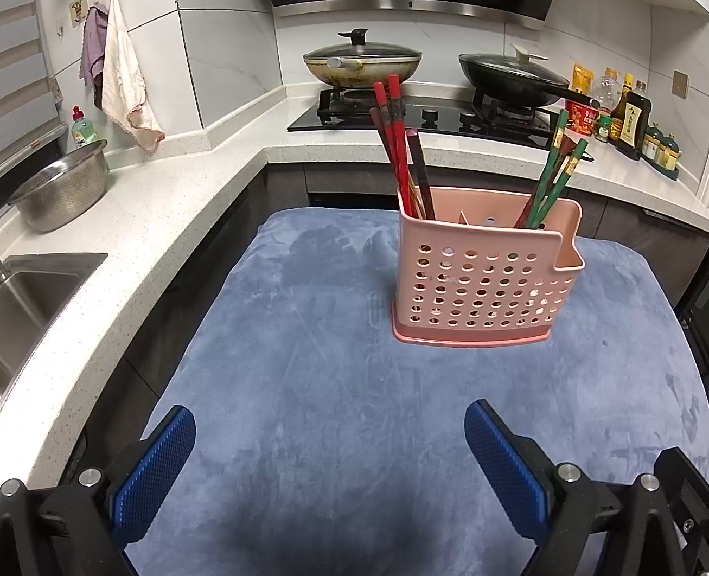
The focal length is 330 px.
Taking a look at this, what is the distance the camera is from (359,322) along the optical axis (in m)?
0.365

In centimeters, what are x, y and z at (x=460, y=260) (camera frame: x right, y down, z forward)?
(8.7, -2.3, 26.4)

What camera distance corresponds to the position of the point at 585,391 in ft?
0.928

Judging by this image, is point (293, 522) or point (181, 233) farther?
point (181, 233)

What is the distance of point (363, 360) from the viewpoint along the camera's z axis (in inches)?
12.96

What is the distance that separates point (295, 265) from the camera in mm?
437

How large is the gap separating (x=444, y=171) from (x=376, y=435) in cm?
54.9

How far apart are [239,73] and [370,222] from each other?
63.8cm

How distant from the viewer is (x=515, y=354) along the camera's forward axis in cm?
32.5

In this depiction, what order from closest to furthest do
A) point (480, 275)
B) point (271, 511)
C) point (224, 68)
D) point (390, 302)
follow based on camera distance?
point (271, 511)
point (480, 275)
point (390, 302)
point (224, 68)

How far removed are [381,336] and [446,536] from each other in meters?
0.211

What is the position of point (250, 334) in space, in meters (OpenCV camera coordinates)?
(-0.115, 0.052, 0.356)

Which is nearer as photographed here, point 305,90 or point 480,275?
point 480,275

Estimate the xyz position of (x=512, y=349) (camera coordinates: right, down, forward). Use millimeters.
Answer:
(173, 63, 330)

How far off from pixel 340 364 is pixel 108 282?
0.308 m

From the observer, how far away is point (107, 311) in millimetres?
301

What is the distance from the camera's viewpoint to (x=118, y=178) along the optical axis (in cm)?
63.6

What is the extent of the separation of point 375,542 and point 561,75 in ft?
4.544

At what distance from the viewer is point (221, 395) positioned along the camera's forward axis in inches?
11.85

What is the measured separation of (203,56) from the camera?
566 millimetres

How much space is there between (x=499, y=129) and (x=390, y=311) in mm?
645

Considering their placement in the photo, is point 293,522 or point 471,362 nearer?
point 293,522

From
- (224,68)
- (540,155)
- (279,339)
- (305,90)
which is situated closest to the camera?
(279,339)
